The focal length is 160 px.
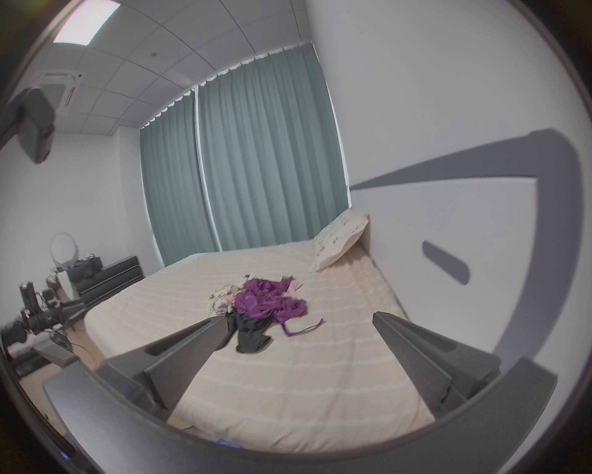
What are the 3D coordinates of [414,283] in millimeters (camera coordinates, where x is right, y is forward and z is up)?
(318, 360, -123)

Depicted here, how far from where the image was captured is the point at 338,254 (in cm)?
86.2

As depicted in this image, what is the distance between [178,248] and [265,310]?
265.2cm

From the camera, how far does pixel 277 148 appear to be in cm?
169.4

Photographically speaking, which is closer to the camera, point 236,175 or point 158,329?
point 158,329

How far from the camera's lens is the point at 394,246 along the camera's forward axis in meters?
0.491

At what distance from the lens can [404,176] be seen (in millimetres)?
357

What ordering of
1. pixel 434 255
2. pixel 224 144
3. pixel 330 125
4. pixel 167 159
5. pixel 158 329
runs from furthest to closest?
pixel 167 159 → pixel 224 144 → pixel 330 125 → pixel 158 329 → pixel 434 255

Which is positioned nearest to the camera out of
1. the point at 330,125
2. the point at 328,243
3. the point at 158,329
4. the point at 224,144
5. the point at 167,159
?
the point at 158,329

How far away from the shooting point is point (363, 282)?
0.673 m

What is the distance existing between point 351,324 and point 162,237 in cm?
326.4

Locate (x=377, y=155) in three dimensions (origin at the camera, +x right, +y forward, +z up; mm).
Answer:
(324, 552, 322)

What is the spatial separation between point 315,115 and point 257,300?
6.217 ft

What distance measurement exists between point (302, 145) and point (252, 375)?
191.9cm

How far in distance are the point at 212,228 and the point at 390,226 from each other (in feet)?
7.222

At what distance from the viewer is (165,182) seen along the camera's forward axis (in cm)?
208.9

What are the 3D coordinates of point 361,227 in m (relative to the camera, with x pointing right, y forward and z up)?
(0.349, 0.814, 0.054)

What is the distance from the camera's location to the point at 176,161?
1.959m

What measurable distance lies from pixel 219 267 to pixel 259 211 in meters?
0.893

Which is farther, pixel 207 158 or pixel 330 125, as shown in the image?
pixel 207 158

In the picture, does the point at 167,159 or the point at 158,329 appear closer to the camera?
the point at 158,329

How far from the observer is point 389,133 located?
1.274ft

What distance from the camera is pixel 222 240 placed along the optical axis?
2148 mm
